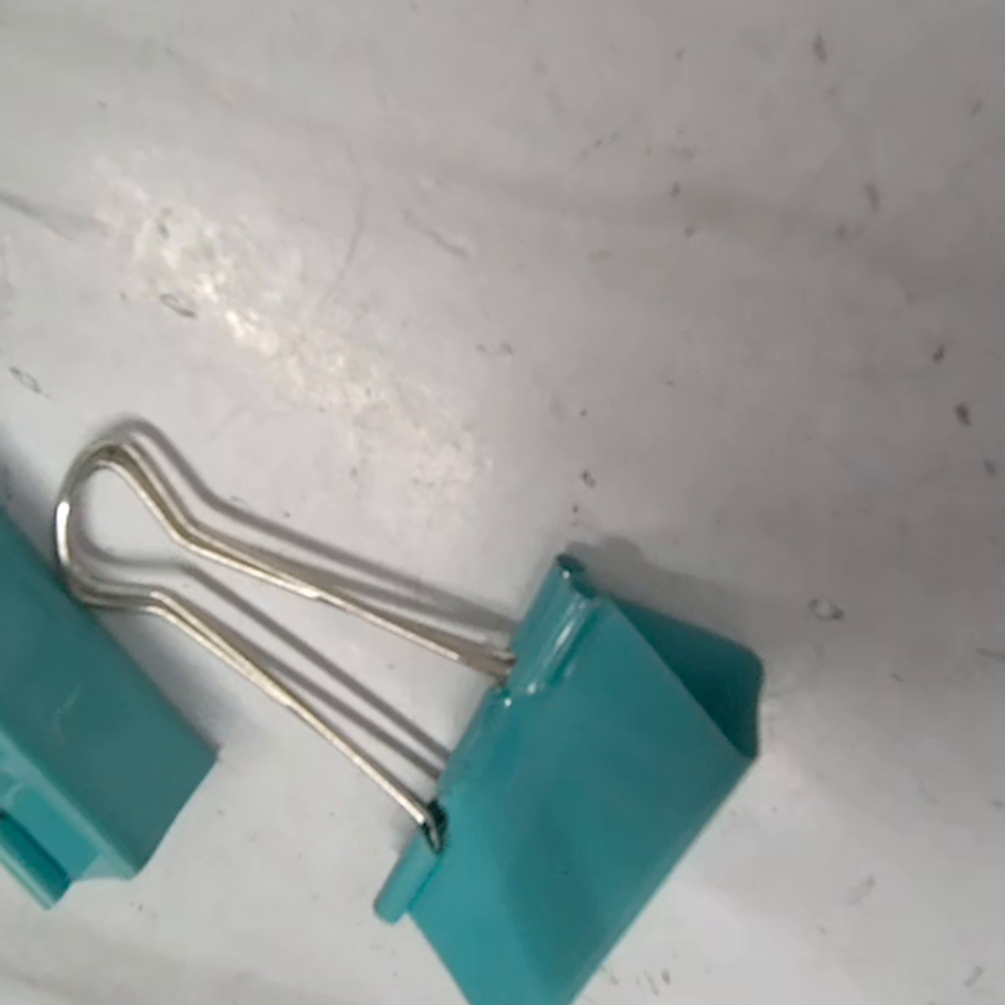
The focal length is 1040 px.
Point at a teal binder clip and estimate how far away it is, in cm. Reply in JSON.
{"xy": [610, 742], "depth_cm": 10.8}
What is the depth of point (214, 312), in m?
0.110
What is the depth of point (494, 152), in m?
0.098
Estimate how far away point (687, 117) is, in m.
0.094
